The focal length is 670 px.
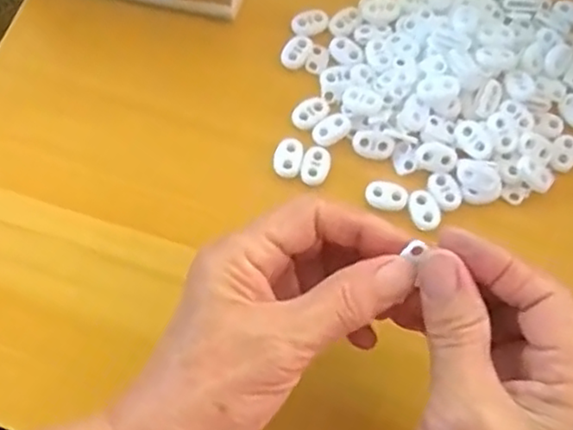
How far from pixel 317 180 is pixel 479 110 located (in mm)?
98

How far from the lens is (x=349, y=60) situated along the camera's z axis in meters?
0.389

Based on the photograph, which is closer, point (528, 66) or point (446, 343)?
point (446, 343)

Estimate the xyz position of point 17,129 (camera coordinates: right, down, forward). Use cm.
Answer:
(-14.9, -4.8, 36.7)

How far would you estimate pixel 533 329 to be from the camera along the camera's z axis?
0.252 m

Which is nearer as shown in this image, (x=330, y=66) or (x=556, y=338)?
(x=556, y=338)

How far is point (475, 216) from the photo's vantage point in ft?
1.256

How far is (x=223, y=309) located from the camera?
252 millimetres

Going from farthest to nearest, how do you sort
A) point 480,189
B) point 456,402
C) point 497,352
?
point 480,189 > point 497,352 > point 456,402

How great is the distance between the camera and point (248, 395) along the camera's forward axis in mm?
242

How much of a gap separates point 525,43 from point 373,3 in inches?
3.53

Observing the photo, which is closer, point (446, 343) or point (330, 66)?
point (446, 343)

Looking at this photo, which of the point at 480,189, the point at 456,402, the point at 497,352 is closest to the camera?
the point at 456,402

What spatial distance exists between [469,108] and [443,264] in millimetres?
143

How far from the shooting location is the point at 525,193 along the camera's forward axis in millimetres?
368

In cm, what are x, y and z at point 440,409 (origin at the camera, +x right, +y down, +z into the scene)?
(5.5, 6.9, 24.1)

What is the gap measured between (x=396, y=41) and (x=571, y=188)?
0.127 m

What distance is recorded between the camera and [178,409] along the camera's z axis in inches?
9.51

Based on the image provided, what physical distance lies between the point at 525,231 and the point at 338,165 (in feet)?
0.359

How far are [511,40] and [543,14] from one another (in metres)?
0.041

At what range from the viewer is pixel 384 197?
0.364 meters

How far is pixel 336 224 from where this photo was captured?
27.0 centimetres

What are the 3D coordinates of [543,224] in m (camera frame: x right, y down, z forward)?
(0.141, 0.005, 0.372)
